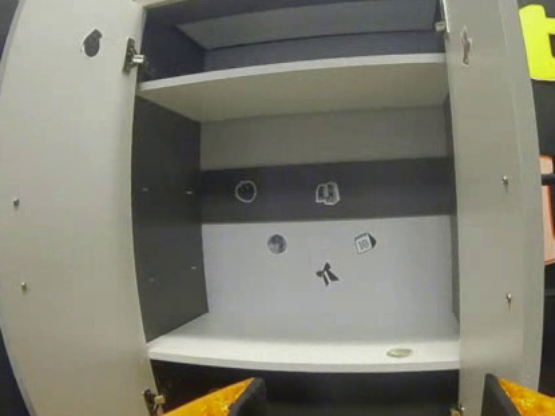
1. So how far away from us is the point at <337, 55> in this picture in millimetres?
The depth is 295 mm.
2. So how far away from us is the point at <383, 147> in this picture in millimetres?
The depth is 293 mm.
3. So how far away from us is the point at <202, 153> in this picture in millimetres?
The depth is 330 mm.
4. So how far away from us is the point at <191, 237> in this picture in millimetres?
The depth is 317 mm.
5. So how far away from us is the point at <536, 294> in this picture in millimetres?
The depth is 92 mm.
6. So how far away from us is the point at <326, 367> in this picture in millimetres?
The depth is 203 mm.
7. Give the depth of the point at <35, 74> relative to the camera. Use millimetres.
165 mm.
